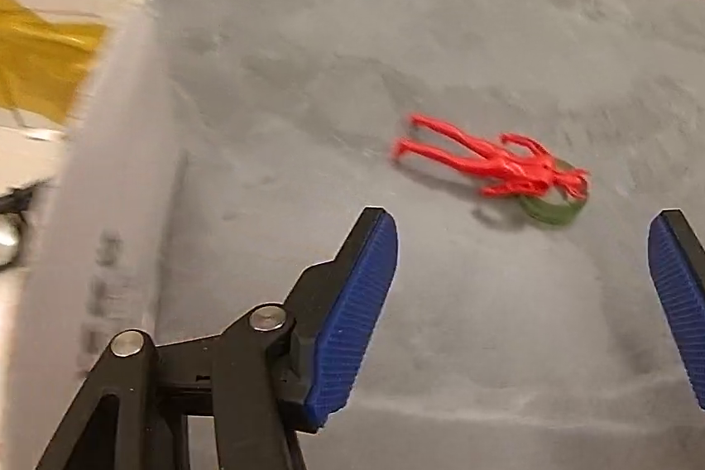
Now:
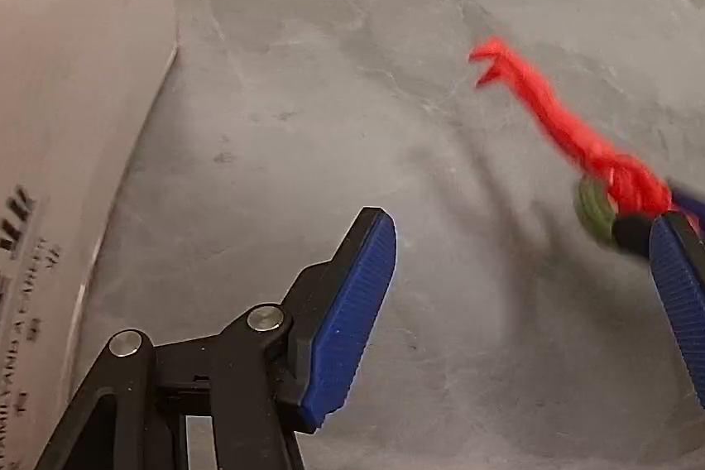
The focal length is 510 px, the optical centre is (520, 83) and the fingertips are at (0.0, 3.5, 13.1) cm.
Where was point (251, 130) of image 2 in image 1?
[246, 194]
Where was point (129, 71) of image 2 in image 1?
[154, 173]
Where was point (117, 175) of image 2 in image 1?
[158, 241]
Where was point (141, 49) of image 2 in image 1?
[159, 157]
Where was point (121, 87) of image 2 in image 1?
[151, 183]
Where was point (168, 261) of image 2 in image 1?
[206, 290]
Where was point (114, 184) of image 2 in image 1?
[157, 246]
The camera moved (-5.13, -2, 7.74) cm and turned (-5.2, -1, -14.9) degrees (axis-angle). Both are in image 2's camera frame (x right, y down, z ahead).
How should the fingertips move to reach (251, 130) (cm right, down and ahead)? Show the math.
Match in image 1: (246, 194)
Lens distortion: large, but it has little effect on this depth
Corrected for the turn = (246, 194) rotated by (5.2, 1, 14.9) degrees = (247, 75)
Parallax in y = 75 - 130 = -55 px
Pixels from centre = 75 - 83 = -8 px
Depth = (focal length · move down - pixels from centre · move ahead) / parallax = (510 · (-2) - (-8) · 7.74) / (-55) = (-1020 - (-61.92)) / (-55) = -958.08 / (-55) = 17.4 cm
Right of the camera ≈ -10.2 cm
Down from the camera ≈ 1.8 cm
Offset = (right, down, depth) - fingertips = (-10.2, 1.8, 17.4) - (0.0, 3.5, 13.1) = (-10.2, -1.7, 4.3) cm
Between the fingers? no
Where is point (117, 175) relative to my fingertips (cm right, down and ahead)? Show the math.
Match in image 1: (158, 241)
Lens distortion: too large to triangulate
Estimated depth ≈ 13.4 cm
Right of the camera ≈ -14.1 cm
Down from the camera ≈ 3.2 cm
Offset = (right, down, depth) - fingertips = (-14.1, 3.2, 13.4) - (0.0, 3.5, 13.1) = (-14.1, -0.3, 0.3) cm
Between the fingers? no
